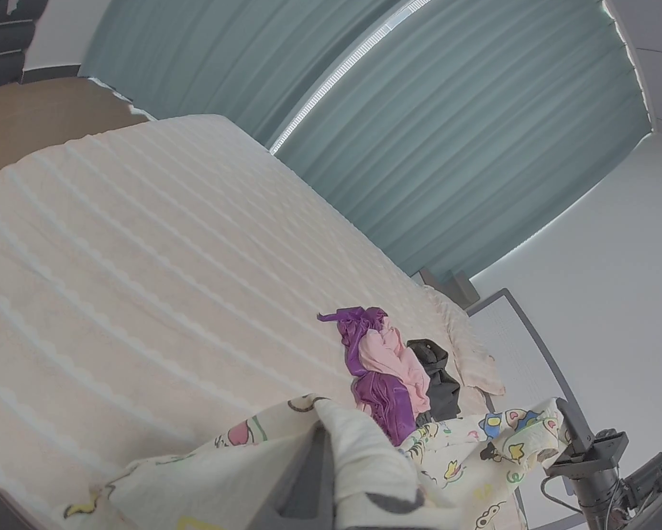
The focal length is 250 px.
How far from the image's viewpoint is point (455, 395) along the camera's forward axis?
24.62 inches

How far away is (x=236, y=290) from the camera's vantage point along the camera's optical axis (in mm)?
465

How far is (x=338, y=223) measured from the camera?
1.15 metres

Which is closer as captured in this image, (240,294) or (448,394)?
(240,294)

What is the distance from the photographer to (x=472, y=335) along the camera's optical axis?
1349 mm

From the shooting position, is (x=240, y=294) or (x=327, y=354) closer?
(x=240, y=294)

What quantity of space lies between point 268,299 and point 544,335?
5.122ft

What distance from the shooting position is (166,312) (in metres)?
0.33

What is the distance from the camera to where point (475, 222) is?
1.65m

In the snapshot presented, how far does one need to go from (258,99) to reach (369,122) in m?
0.64

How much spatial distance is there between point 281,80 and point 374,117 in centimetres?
55.6

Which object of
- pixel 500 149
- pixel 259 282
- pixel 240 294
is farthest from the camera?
pixel 500 149

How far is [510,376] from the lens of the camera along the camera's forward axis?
1.14m

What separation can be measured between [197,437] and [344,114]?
5.021 ft

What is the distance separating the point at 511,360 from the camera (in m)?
1.19

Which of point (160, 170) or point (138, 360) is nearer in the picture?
point (138, 360)

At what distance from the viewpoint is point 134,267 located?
33.4cm

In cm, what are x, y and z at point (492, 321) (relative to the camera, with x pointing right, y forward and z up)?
(109.2, 145.0, -36.3)

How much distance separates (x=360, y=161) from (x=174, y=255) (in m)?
1.30

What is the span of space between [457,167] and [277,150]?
1.12 metres

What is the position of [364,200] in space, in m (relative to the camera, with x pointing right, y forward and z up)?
(0.219, 1.608, 0.423)

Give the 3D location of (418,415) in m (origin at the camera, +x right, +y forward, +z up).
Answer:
(0.207, 0.499, -0.350)

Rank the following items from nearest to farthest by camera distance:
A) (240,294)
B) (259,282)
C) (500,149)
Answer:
(240,294) < (259,282) < (500,149)
